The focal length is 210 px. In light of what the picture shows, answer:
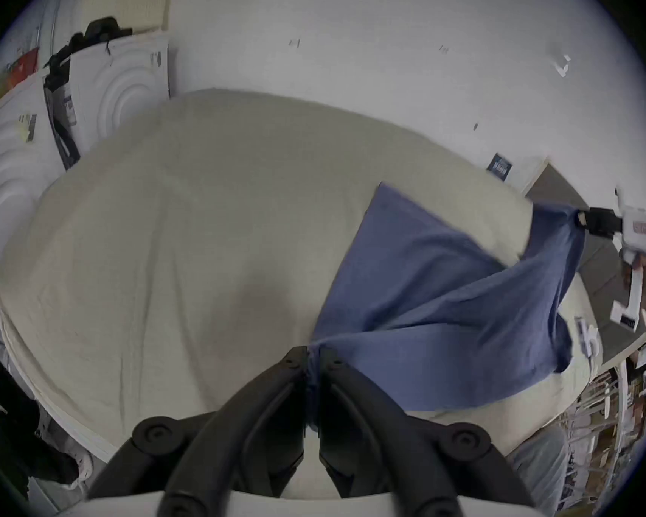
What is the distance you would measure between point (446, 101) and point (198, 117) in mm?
1067

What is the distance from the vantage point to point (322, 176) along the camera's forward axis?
37.0 centimetres

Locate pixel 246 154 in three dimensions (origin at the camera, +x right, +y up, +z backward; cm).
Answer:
(-14.6, 20.0, -36.4)

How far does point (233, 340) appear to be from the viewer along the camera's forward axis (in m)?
0.182

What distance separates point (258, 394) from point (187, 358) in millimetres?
145

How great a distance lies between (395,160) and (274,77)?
754 millimetres

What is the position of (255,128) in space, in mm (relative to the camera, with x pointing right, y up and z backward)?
(-166, 327, -455)

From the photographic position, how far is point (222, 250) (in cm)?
23.4

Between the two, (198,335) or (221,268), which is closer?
(198,335)

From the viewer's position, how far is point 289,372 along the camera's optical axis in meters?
0.084

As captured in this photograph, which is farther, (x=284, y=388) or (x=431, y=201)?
(x=431, y=201)

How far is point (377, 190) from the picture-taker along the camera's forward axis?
380 mm

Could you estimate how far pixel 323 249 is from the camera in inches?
10.59

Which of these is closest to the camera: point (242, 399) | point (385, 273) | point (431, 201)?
point (242, 399)

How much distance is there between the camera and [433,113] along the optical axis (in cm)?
81.5

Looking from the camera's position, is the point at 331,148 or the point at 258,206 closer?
the point at 258,206

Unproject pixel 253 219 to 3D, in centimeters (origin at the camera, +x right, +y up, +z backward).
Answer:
(-9.2, 5.2, -27.2)

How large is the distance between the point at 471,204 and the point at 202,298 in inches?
25.37

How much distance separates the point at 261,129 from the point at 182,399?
1.807ft

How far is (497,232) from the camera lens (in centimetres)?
45.1

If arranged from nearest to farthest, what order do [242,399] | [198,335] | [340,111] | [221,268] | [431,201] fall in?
[242,399], [198,335], [221,268], [431,201], [340,111]

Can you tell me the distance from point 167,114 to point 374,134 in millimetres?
691

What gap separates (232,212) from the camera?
270 mm
